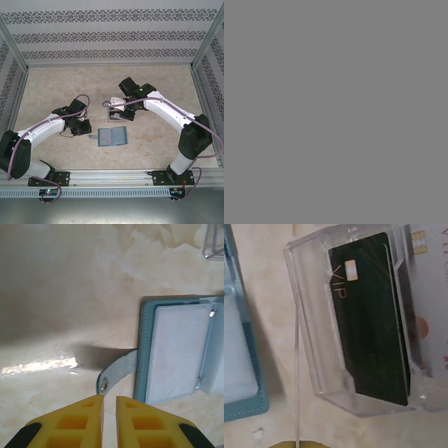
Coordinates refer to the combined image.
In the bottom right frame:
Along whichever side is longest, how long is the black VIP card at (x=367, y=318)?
9 cm

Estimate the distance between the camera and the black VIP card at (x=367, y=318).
18 cm

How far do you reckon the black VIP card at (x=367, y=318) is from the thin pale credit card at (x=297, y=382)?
7 cm

